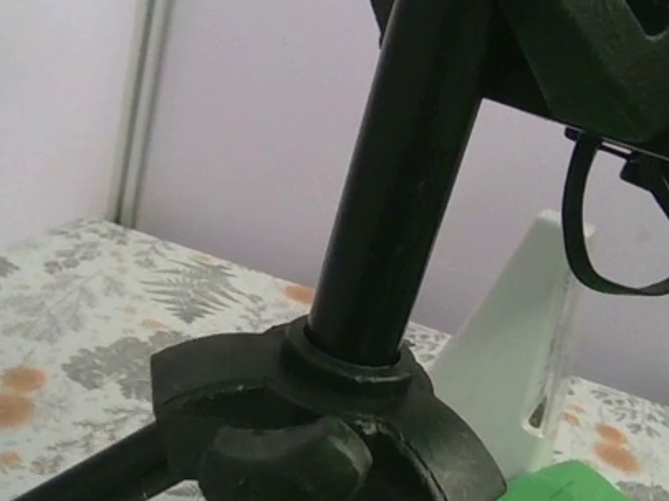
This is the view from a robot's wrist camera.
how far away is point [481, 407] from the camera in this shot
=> Around 19.1 inches
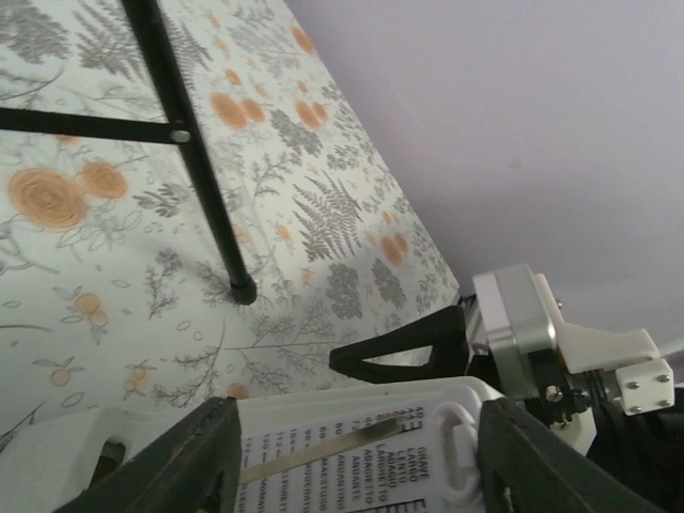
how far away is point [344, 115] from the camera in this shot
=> Around 25.9 inches
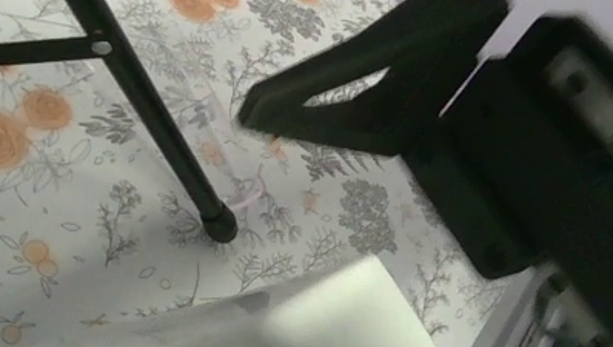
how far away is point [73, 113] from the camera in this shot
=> Around 14.3 inches
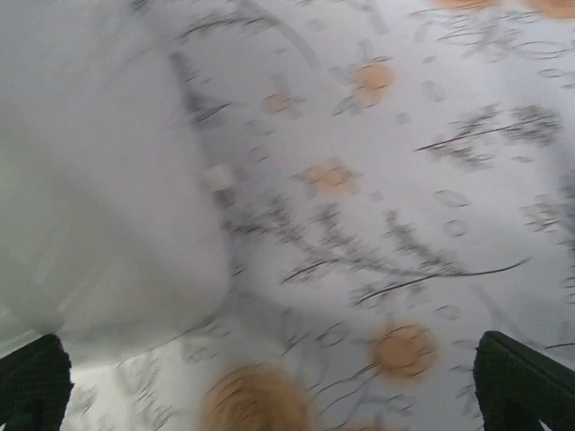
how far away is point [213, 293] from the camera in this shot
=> Around 5.7 inches
